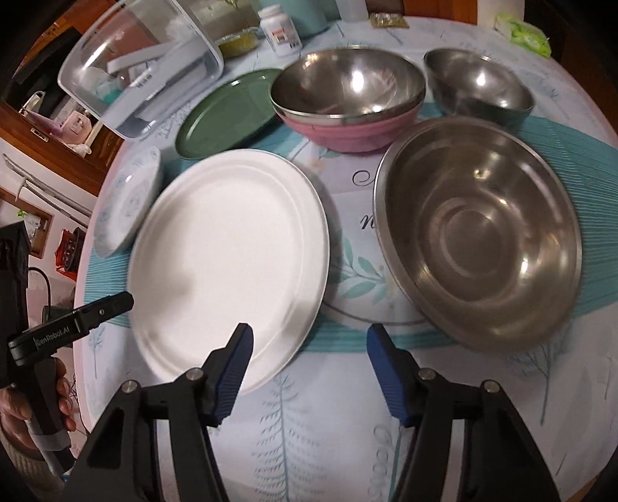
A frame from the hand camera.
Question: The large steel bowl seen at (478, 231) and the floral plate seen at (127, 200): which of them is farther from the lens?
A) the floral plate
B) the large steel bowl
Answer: A)

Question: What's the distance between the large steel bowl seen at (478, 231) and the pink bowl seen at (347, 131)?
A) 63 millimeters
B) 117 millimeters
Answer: B)

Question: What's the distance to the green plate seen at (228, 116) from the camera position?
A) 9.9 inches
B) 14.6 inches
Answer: A)

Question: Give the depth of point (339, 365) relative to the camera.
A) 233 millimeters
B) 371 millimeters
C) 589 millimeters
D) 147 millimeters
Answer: D)

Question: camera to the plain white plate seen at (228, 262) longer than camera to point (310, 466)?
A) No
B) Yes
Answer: B)

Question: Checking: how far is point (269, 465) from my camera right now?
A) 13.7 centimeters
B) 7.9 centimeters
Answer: A)

